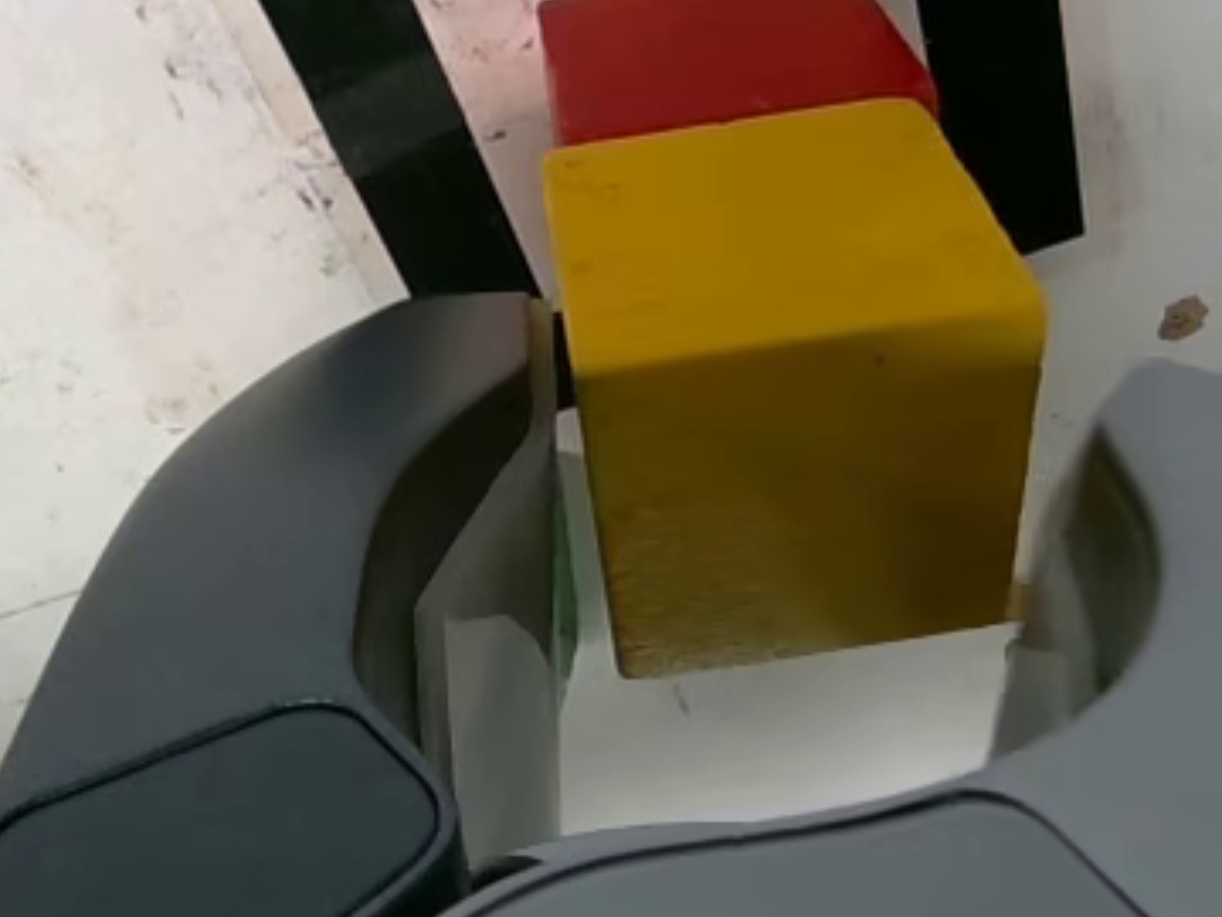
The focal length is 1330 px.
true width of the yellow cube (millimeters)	36
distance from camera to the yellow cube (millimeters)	106
